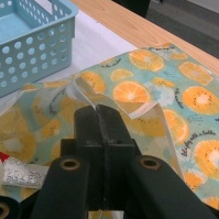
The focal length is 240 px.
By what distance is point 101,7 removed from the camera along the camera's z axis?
0.496 meters

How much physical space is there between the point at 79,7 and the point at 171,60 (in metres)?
0.237

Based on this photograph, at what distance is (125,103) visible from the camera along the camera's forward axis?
300mm

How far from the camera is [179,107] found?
303 millimetres

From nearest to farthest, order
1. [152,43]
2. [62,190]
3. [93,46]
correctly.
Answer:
[62,190]
[93,46]
[152,43]

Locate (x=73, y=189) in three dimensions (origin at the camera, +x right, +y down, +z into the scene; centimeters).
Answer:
(-0.9, 2.1, 6.1)

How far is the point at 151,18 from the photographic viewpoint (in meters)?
1.694

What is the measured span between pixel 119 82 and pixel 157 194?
0.866 feet

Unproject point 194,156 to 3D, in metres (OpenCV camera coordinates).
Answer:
(0.087, 0.049, 0.264)

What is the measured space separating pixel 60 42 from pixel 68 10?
40mm

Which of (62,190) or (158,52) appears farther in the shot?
(158,52)

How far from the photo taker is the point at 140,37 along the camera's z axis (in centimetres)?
43.0

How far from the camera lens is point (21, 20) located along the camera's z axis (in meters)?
0.414

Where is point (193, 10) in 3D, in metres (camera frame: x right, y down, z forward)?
(0.555, -0.670, 1.720)

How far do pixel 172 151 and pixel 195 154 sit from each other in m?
0.025

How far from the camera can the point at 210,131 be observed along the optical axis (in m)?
0.284

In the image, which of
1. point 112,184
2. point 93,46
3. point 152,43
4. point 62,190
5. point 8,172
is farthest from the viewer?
point 152,43

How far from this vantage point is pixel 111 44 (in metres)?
0.387

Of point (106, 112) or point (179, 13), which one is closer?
point (106, 112)

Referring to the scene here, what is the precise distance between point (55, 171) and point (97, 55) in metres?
0.314

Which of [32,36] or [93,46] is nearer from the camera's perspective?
[32,36]

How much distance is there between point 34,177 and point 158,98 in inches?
7.22

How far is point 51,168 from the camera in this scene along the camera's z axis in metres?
0.068
